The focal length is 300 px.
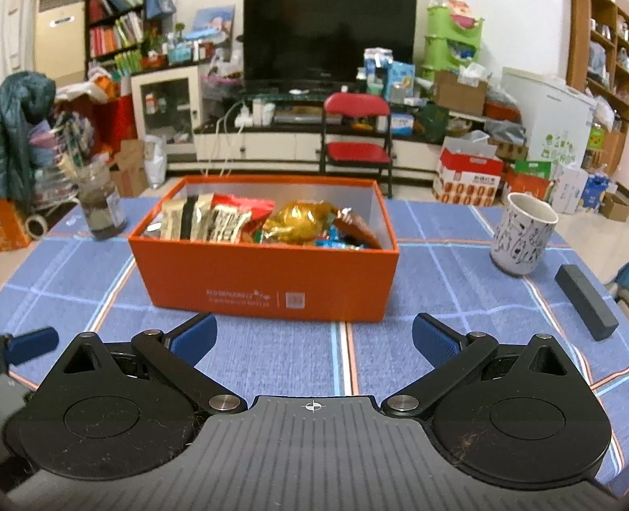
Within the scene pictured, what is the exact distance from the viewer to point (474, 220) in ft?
1.81

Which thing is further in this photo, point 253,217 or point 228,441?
point 253,217

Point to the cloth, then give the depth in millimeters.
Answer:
(453,290), 387 millimeters

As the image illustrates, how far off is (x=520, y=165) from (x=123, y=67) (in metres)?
2.57

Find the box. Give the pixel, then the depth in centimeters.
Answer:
(270, 286), 30.9 centimeters

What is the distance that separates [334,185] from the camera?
1.374 feet

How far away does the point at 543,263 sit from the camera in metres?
0.44

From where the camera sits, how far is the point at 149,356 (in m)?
0.07

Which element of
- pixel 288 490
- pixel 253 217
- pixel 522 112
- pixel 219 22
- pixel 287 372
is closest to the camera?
pixel 288 490

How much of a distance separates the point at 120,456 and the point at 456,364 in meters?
0.08

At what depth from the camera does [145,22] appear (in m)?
1.32

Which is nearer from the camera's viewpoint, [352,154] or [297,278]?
[297,278]

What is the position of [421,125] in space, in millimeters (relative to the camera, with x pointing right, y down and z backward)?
(563, -683, -1425)

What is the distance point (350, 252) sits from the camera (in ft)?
0.92

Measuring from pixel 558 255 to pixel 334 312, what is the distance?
0.49 metres

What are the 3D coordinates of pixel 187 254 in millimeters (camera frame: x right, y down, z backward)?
(-129, 0, -289)

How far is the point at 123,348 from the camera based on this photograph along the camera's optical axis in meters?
0.08

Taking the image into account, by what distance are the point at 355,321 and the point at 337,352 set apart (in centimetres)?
4.9

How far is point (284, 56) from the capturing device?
1.50 meters
